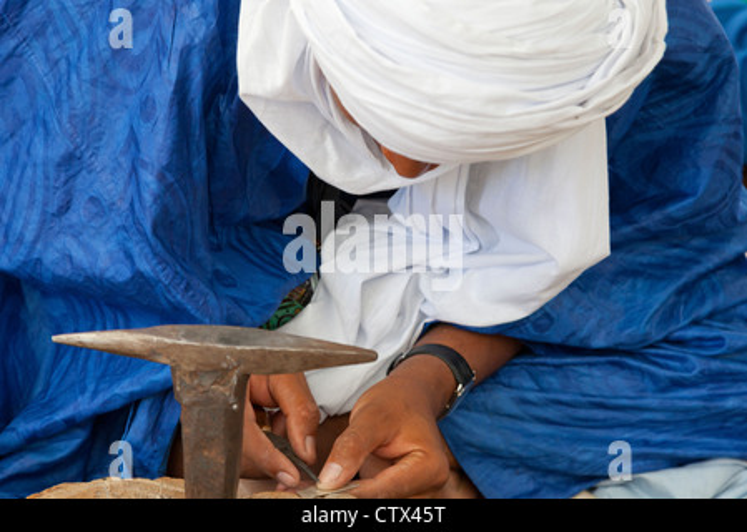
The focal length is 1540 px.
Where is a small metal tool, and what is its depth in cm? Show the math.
Pixel: (215, 383)
Edges: (55, 339), (371, 359)
Size in the image = √((371 - 55)² + (359 - 339)²) = 317 px
Physical size ≈ 20.4 cm
Depth = focal length · physical size / size in the image = 1540 · 20.4 / 317 = 99.1 cm
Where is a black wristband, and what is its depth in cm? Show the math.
Pixel: (450, 361)
Edges: (410, 349), (471, 386)
Size in the image = √((471 - 410)² + (386 - 349)²) = 71 px
Physical size ≈ 6.2 cm
Depth = focal length · physical size / size in the image = 1540 · 6.2 / 71 = 134.5 cm
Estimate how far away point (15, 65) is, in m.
1.282
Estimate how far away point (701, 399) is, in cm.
136.7
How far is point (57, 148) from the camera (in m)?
1.273
